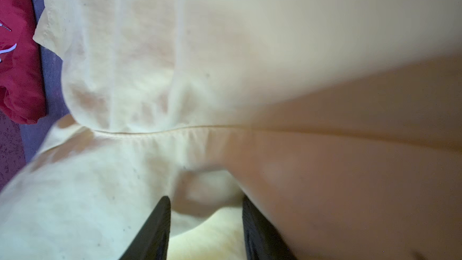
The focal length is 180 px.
Does the yellow shorts at (118, 60) appear on the left or right relative to the tool tip?

left

From the tips of the fingers, how far forward along the approach axis is the yellow shorts at (118, 60)?

4.6cm

